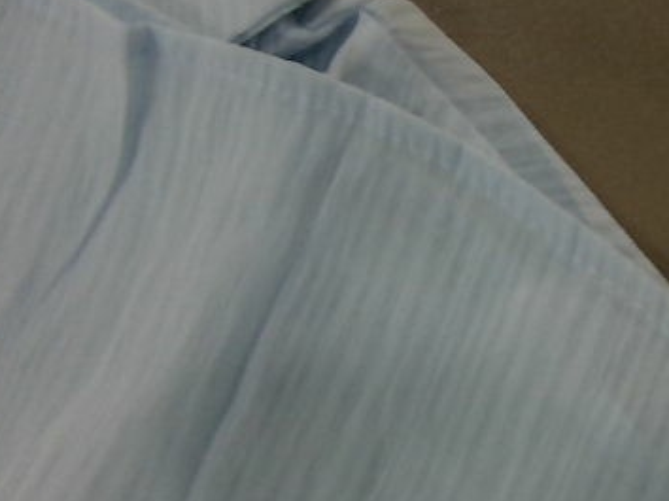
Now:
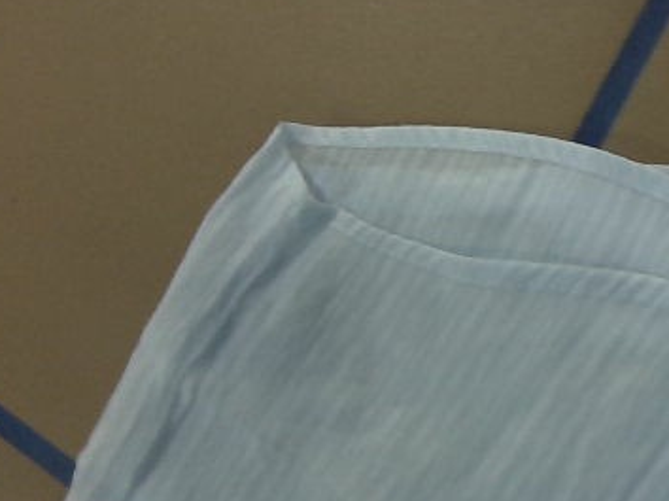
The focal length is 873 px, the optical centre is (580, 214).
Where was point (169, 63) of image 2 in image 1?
out of view
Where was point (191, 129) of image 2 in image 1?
out of view
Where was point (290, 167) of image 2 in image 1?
out of view
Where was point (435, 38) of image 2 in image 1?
out of view
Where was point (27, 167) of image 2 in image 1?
out of view
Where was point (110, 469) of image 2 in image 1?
out of view
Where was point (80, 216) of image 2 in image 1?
out of view
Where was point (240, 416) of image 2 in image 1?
out of view
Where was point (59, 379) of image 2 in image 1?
out of view
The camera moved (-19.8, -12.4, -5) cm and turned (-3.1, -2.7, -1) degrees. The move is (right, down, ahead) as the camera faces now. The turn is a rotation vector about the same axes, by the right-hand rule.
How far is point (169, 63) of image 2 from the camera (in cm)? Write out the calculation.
In image 1: out of view, so can't triangulate
Estimated depth ≈ 32.3 cm
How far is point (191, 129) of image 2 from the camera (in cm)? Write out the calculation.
In image 1: out of view, so can't triangulate
Estimated depth ≈ 31.9 cm
